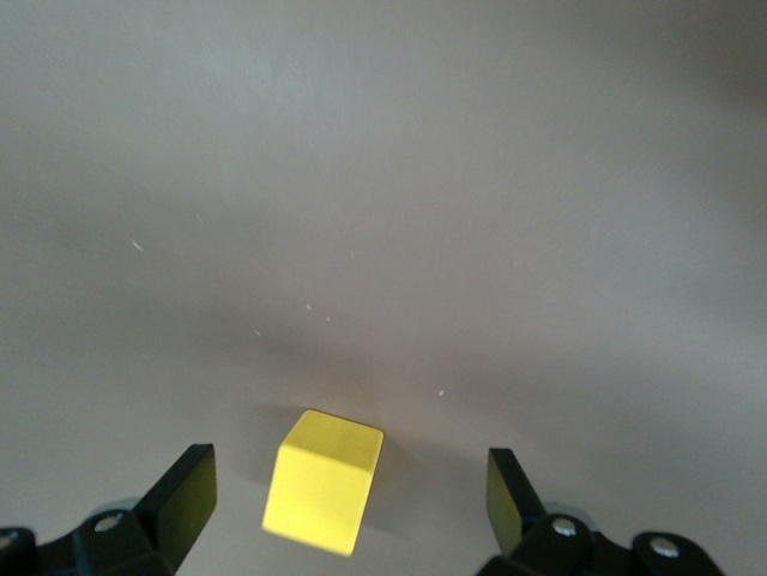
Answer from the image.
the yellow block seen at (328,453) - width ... 4.9 cm
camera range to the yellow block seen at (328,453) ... 23.6 cm
